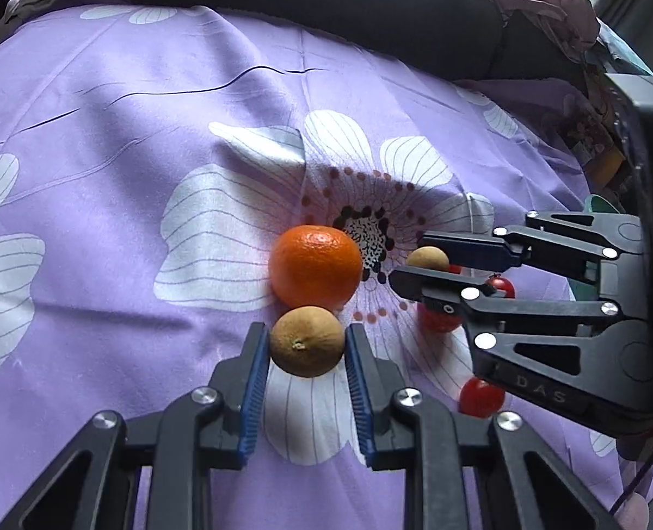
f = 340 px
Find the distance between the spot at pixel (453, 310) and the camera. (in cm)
~14.0 centimeters
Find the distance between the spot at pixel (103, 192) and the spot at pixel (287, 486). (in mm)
~175 millimeters
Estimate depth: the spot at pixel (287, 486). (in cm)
~11.0 centimeters
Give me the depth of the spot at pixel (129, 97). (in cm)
~18.7 centimeters
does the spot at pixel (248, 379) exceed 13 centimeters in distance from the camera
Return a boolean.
false
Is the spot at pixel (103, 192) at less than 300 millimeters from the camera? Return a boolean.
true
